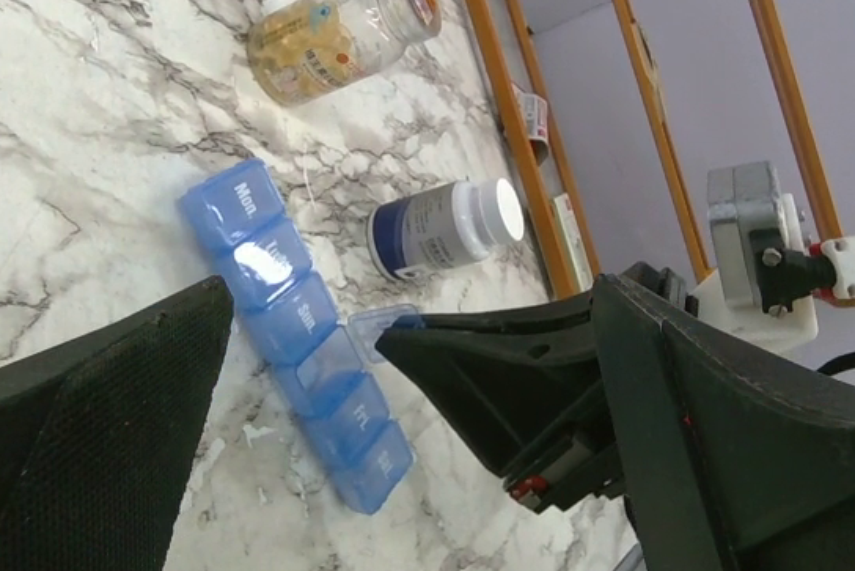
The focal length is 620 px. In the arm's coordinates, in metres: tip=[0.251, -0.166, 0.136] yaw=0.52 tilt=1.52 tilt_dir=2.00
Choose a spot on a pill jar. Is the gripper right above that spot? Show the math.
Pill jar: pixel (349, 30)
Spot straight below the gripper: (84, 379)
Offset right in the image ≈ 0.037 m
Offset up in the image ≈ 0.172 m
Image right, in the arm's axes = (cos(yaw), sin(yaw)) = (cos(0.52), sin(0.52)) = (0.868, 0.497)
Image up, in the arm's axes = (-sin(yaw), cos(yaw)) = (-0.497, 0.868)
Move = offset right × image right + offset up × image up = 0.037 × (0.868, 0.497) + 0.172 × (-0.497, 0.868) = (-0.053, 0.168) m
Target = tip + move = (0.251, -0.166) + (-0.053, 0.168) = (0.198, 0.002) m
Length of the move = √((-0.053)² + 0.168²) = 0.176 m
Lined up (within 0.02 m)? 0.176 ≥ 0.02, so no
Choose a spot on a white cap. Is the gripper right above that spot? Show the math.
White cap: pixel (500, 205)
Spot straight below the gripper: (84, 379)
Offset right in the image ≈ 0.154 m
Offset up in the image ≈ 0.131 m
Image right, in the arm's axes = (cos(yaw), sin(yaw)) = (cos(0.52), sin(0.52)) = (0.868, 0.497)
Image up, in the arm's axes = (-sin(yaw), cos(yaw)) = (-0.497, 0.868)
Move = offset right × image right + offset up × image up = 0.154 × (0.868, 0.497) + 0.131 × (-0.497, 0.868) = (0.069, 0.190) m
Target = tip + move = (0.251, -0.166) + (0.069, 0.190) = (0.320, 0.024) m
Length of the move = √(0.069² + 0.190²) = 0.202 m
Lined up (within 0.02 m)? 0.202 ≥ 0.02, so no
